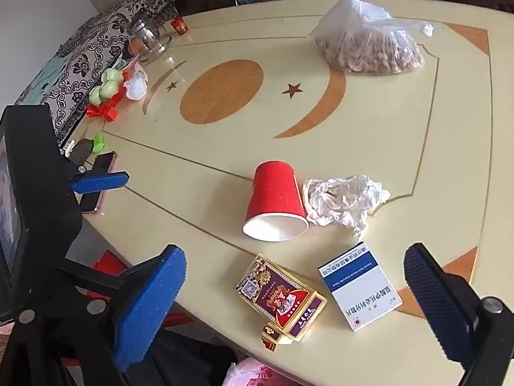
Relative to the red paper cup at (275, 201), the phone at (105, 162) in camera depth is farther.
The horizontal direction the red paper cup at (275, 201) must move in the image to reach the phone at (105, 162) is left.
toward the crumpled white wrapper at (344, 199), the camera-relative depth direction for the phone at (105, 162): closer
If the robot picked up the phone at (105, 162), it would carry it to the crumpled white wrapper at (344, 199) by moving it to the right in the frame.
